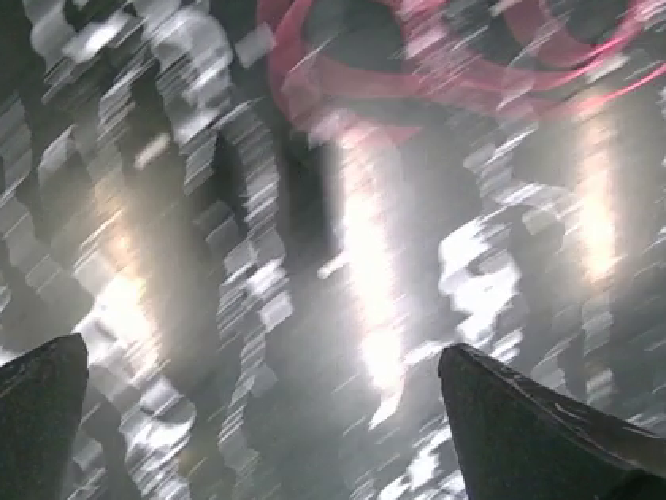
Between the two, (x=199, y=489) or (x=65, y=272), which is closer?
(x=65, y=272)

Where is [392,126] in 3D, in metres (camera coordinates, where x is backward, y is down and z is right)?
(-0.260, -0.051, 0.024)

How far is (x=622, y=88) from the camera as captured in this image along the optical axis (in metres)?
0.268

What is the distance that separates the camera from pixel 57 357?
121 mm

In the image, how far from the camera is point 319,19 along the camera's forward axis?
0.813 feet

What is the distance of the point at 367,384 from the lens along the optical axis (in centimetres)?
28.3

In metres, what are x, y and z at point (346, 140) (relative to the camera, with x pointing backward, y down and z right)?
(-0.259, -0.045, 0.005)

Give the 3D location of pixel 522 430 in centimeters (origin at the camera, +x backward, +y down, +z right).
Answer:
(-10.6, 3.1, 3.2)

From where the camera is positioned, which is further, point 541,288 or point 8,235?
point 541,288

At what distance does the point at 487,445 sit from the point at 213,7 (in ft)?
0.640

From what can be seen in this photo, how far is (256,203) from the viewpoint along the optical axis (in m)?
0.260

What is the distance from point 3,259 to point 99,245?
0.136ft

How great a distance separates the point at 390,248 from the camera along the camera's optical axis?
0.271 metres

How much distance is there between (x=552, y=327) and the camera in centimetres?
28.8

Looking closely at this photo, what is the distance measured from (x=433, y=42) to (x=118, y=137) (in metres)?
0.133

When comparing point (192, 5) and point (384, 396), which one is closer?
point (192, 5)

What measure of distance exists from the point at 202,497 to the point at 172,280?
0.355 ft

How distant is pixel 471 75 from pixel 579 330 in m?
0.125

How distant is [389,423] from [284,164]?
129 millimetres

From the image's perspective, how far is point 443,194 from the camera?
0.269 m

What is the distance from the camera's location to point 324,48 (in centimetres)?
25.0
